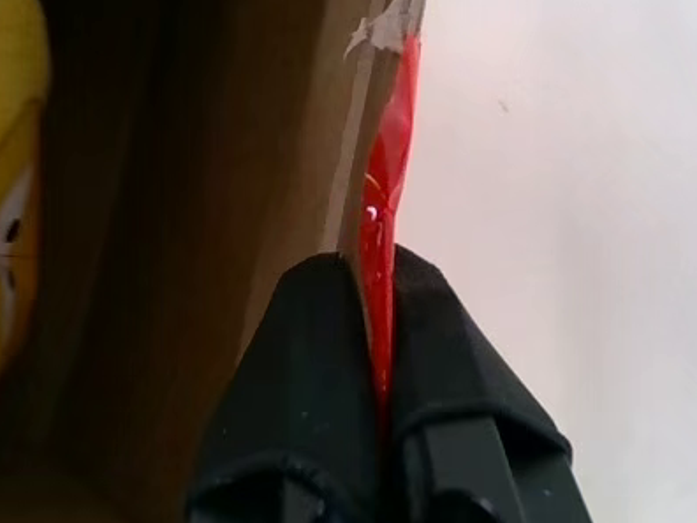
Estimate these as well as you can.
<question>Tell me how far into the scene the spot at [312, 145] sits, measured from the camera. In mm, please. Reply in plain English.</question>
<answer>The camera sees the spot at [312, 145] at a depth of 118 mm.</answer>
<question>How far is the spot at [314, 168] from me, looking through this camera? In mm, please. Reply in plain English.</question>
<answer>The distance between the lens and the spot at [314, 168] is 115 mm.</answer>
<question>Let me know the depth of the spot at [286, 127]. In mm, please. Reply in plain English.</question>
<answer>In this image, the depth of the spot at [286, 127] is roughly 127 mm.</answer>
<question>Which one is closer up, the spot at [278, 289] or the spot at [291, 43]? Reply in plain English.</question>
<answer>Out of the spot at [278, 289] and the spot at [291, 43], closest to the camera is the spot at [278, 289].</answer>
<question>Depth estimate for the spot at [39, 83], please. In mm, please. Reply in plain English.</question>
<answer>Relative to the camera, the spot at [39, 83] sits at a depth of 122 mm.</answer>
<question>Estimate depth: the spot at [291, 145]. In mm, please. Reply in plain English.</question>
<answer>Seen from the camera, the spot at [291, 145] lies at a depth of 124 mm.</answer>
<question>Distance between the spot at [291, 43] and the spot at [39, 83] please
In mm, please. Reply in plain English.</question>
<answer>The estimated distance from the spot at [39, 83] to the spot at [291, 43] is 47 mm.</answer>
